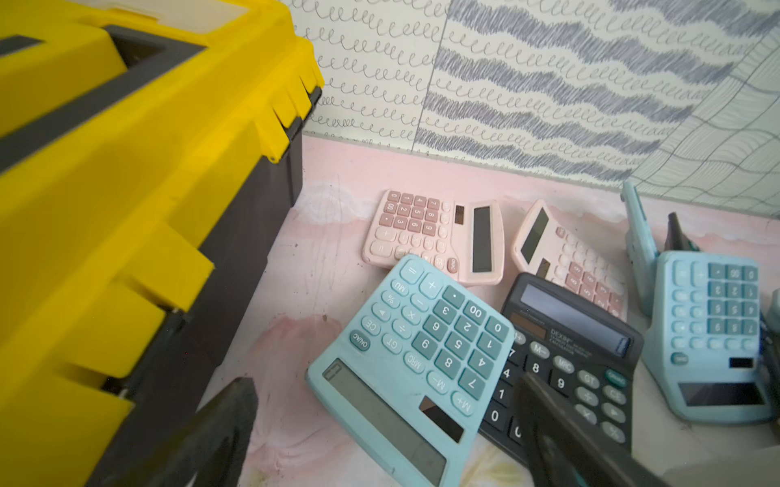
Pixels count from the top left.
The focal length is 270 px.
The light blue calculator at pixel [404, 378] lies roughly twelve centimetres from the fingertips.
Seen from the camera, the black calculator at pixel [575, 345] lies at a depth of twenty-five centimetres.
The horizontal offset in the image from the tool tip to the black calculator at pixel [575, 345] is eighteen centimetres to the right.
